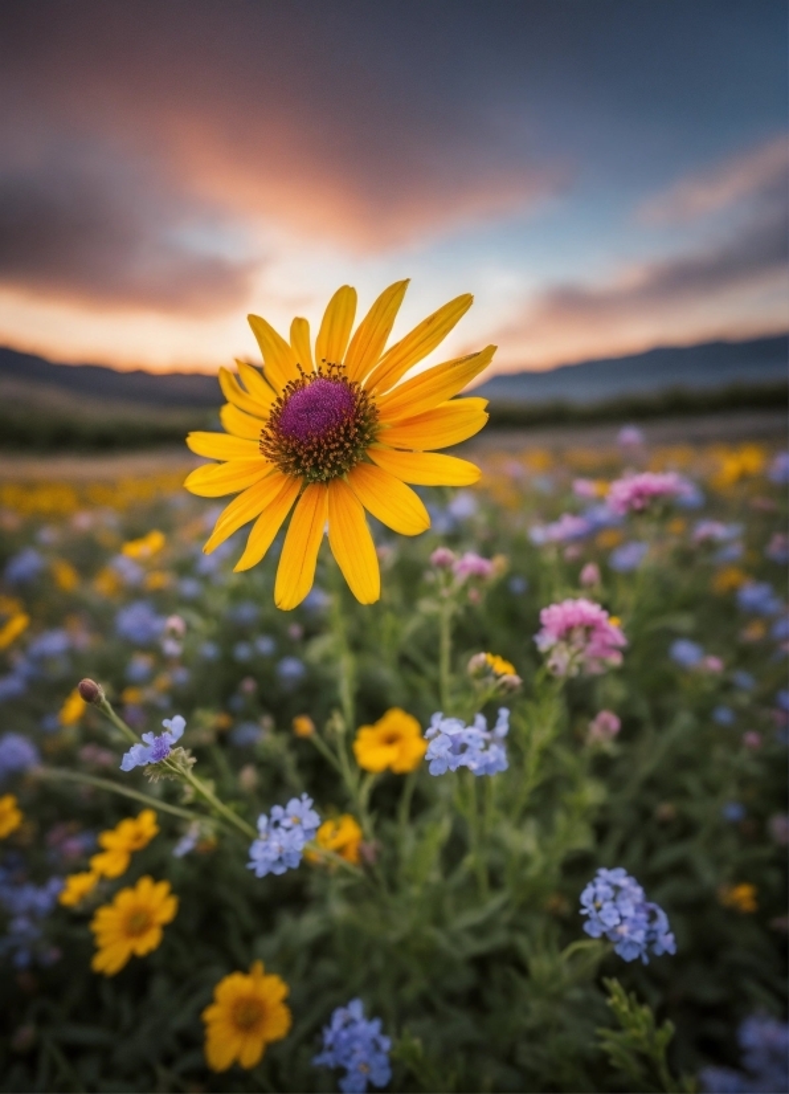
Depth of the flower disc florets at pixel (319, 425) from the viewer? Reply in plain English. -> Its depth is about 5.1in.
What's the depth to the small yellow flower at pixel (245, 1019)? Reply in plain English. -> 6.7in or so.
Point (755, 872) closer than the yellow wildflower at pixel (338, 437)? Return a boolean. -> false
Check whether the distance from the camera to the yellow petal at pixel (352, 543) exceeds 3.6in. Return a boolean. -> true
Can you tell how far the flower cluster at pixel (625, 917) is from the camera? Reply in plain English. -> Looks like 5.1in.
